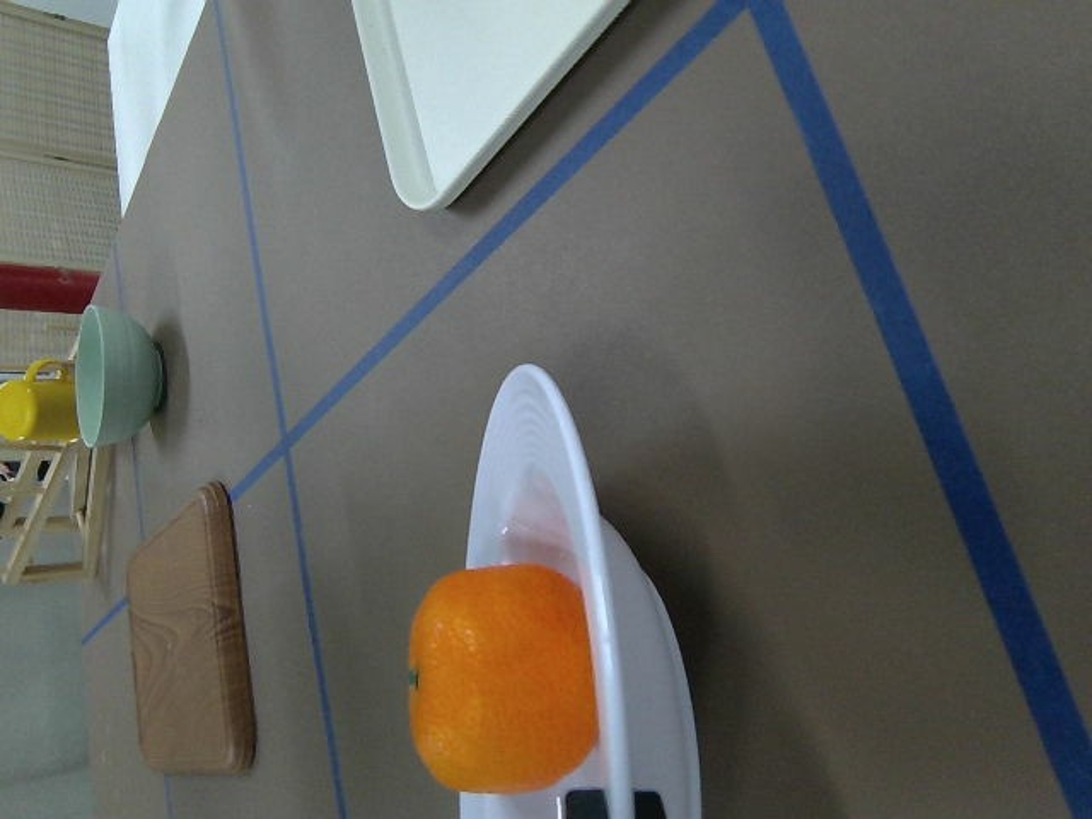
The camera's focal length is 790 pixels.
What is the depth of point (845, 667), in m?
0.211
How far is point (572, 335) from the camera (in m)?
0.299
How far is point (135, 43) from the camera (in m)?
1.292
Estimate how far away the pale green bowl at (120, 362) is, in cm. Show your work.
Physical size ≈ 11.9 cm
Edge pixels: (119, 313), (119, 441)
Size in the image = 441 − 313 = 128 px
Distance from the camera = focal length × physical size ÷ size in the image = 790 × 11.9 ÷ 128 = 73.4 cm
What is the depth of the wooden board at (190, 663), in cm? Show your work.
Physical size ≈ 20.4 cm
Edge pixels: (176, 518), (201, 772)
Size in the image = √((201 − 176)² + (772 − 518)²) = 255 px
Distance from the camera = focal length × physical size ÷ size in the image = 790 × 20.4 ÷ 255 = 63.2 cm
